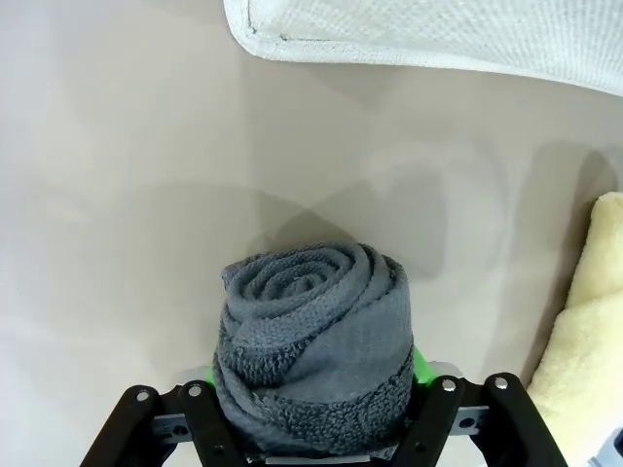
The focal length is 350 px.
In this picture, how far from the camera is the point at column 138, row 116? In inches, please.
4.5 inches

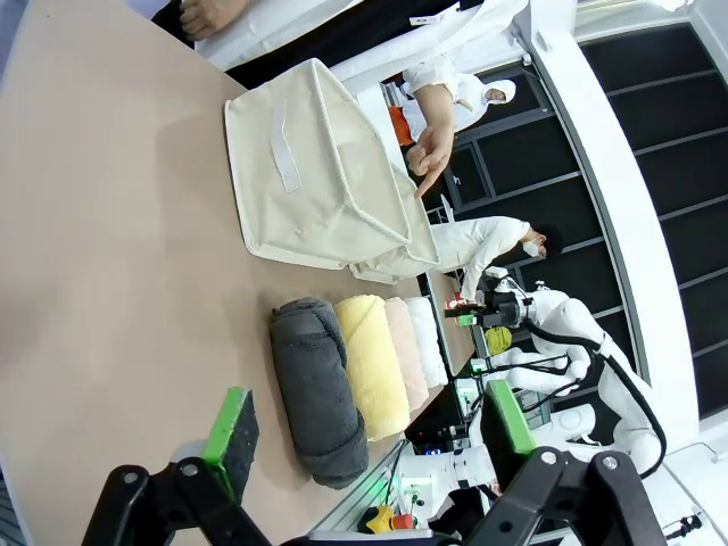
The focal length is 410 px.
In this picture, how far from the camera is the grey towel at column 320, row 387? In inches, please.
16.3 inches

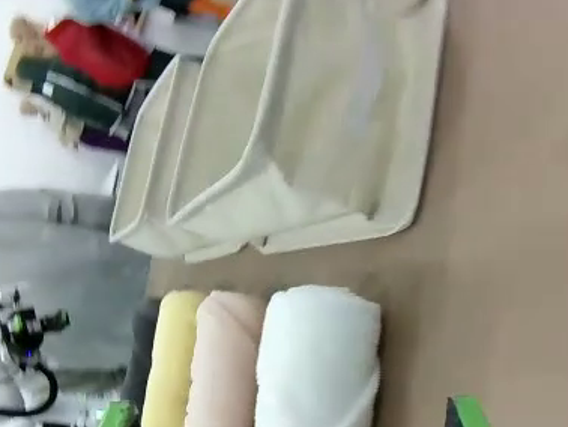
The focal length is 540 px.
In this picture, how far from the camera is the point at column 45, row 169? In inches, please.
167.3 inches

